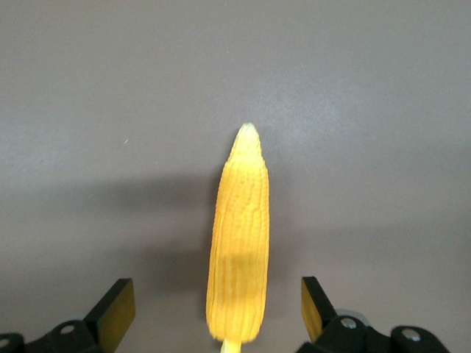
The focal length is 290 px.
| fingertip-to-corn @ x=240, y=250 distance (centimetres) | 5.5 |
